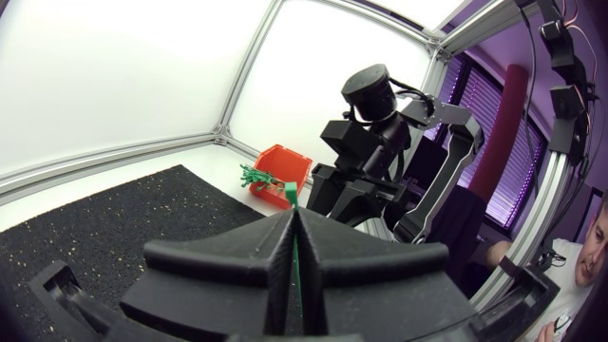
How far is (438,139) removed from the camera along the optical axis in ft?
7.085

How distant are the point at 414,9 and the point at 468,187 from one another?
7.236 ft

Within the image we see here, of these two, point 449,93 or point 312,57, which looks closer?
point 312,57

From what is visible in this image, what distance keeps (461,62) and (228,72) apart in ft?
8.837

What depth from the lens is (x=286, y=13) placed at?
78.9cm

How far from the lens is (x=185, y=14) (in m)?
0.435

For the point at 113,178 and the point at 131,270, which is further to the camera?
the point at 113,178

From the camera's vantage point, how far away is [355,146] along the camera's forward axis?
23.4cm

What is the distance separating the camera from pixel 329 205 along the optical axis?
0.866ft

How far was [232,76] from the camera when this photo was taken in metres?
0.825

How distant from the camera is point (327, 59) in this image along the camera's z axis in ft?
2.593

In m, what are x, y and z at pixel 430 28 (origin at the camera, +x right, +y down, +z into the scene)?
(0.517, -0.484, 0.594)

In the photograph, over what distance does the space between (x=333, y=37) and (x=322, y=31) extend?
5.3 cm

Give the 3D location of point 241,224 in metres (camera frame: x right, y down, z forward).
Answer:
(-0.115, 0.151, 0.440)

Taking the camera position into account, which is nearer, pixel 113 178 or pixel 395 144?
pixel 395 144

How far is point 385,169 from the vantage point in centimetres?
25.5

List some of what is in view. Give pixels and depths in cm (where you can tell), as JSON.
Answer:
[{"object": "tie", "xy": [292, 194]}, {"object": "red box", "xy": [281, 176], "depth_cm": 77.4}]

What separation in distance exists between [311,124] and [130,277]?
0.767 metres
